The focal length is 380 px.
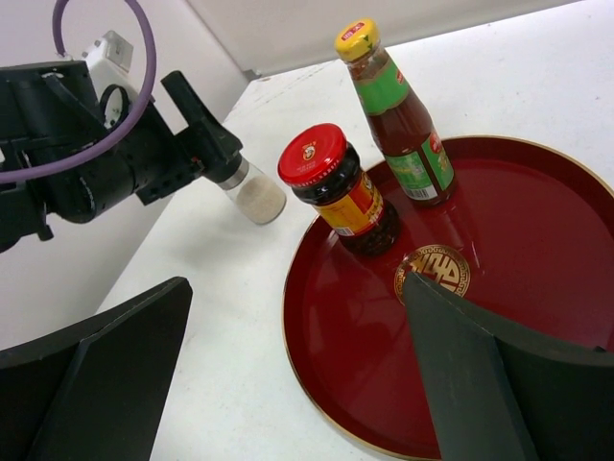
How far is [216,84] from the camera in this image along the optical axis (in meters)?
0.86

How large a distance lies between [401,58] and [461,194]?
0.30 metres

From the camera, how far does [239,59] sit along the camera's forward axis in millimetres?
869

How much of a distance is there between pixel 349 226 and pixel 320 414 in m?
0.17

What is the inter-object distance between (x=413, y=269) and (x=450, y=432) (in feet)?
0.87

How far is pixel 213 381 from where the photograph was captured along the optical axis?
1.402 ft

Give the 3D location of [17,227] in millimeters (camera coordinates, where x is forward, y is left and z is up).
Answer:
(274, 214, 5)

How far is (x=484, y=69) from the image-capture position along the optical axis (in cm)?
45.7

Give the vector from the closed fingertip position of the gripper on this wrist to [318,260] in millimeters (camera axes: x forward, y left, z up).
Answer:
(280, -16, -11)

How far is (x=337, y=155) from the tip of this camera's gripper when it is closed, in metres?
0.17

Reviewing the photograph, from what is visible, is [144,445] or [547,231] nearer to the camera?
[144,445]

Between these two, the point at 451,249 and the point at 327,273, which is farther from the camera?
the point at 327,273

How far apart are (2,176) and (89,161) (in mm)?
57

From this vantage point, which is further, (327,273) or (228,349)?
(228,349)

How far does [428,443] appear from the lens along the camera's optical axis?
274 millimetres

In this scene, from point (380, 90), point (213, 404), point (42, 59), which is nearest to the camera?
point (380, 90)

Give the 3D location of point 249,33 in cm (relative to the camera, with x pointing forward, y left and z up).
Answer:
(77.8, 12.2, 41.7)

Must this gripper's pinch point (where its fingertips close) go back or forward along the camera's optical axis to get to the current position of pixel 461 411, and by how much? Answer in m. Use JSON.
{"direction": "back", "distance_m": 0.054}

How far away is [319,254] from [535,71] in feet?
1.03

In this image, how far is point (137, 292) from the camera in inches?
24.60

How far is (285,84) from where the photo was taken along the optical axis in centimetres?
73.5

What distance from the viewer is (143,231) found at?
782 mm

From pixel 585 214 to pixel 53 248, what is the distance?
0.77 metres

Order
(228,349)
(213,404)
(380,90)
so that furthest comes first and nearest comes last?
1. (228,349)
2. (213,404)
3. (380,90)

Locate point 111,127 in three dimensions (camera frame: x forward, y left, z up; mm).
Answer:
(304, 160, 87)

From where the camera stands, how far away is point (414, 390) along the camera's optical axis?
30.1 centimetres

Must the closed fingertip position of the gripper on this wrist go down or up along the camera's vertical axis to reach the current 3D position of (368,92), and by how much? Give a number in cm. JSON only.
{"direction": "up", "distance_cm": 13.0}
